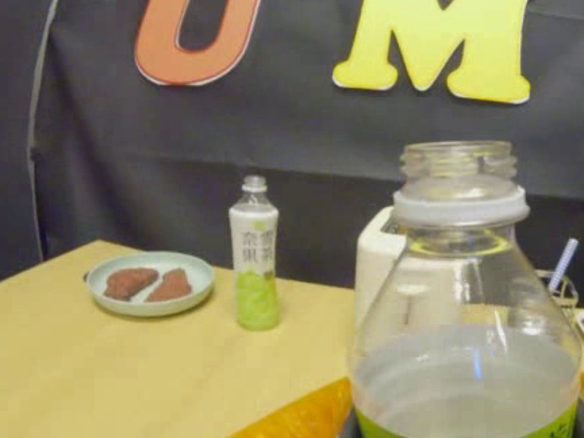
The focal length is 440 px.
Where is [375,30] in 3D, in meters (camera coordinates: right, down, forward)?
(0.119, -0.372, 0.683)

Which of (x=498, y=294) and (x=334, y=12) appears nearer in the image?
(x=498, y=294)

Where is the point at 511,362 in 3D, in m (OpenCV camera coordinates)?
(0.048, 0.039, 0.086)

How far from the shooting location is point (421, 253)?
102 millimetres

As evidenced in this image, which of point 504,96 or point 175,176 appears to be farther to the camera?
point 175,176

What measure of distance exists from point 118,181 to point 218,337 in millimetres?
494

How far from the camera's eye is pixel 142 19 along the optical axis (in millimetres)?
814

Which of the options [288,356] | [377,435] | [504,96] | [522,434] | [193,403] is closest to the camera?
[522,434]

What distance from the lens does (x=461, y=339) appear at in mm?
92

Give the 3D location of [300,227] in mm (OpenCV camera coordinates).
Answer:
(15, 18, 779)

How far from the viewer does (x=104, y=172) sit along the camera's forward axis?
2.931ft

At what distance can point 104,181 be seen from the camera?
2.948ft

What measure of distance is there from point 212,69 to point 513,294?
795 millimetres

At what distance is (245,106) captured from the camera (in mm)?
772

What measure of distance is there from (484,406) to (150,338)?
543mm

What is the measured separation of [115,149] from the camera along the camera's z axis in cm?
87.4

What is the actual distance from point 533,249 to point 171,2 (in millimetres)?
915

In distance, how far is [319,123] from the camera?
0.74 meters

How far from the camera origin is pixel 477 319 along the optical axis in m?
0.09

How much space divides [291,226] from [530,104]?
0.48 meters

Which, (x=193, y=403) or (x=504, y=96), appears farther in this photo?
(x=504, y=96)

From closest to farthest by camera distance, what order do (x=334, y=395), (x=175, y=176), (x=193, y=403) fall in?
(x=334, y=395)
(x=193, y=403)
(x=175, y=176)

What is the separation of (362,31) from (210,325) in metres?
0.59
